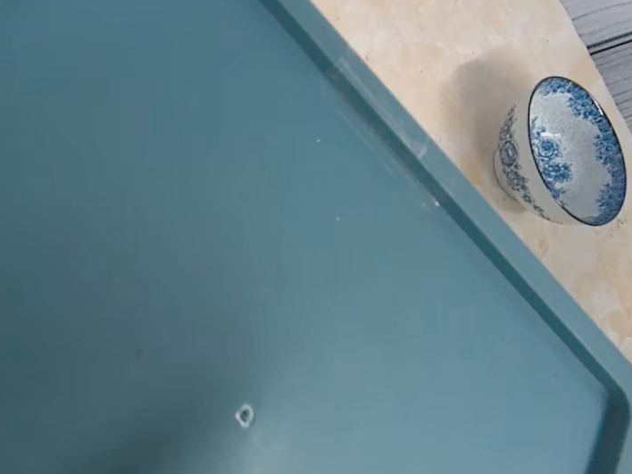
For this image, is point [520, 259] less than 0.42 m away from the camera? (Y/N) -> Y.
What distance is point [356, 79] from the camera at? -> 0.161 m.
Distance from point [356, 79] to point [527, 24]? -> 0.539 m.
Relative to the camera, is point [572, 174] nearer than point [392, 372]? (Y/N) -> N.
